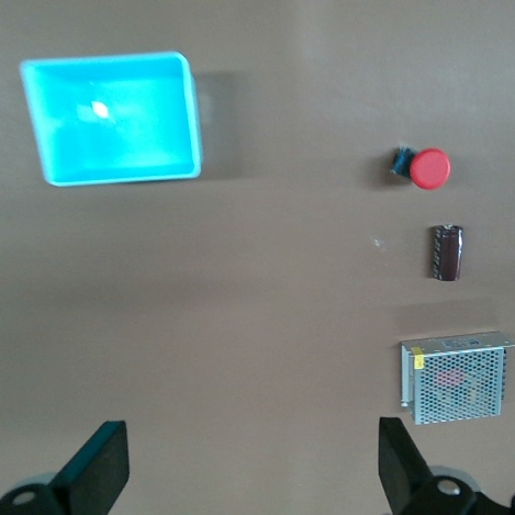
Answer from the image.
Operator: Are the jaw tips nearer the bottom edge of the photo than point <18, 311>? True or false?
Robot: true
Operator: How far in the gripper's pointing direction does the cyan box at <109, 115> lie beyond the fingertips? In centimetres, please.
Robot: 30.6 centimetres
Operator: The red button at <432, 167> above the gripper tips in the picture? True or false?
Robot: true
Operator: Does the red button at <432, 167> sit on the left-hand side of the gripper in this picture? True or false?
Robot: false
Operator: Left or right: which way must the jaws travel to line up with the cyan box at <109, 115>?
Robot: left
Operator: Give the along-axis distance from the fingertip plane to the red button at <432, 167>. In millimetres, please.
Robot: 251 millimetres
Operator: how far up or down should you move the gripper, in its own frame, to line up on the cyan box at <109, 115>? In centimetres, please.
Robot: up: 19.9 centimetres
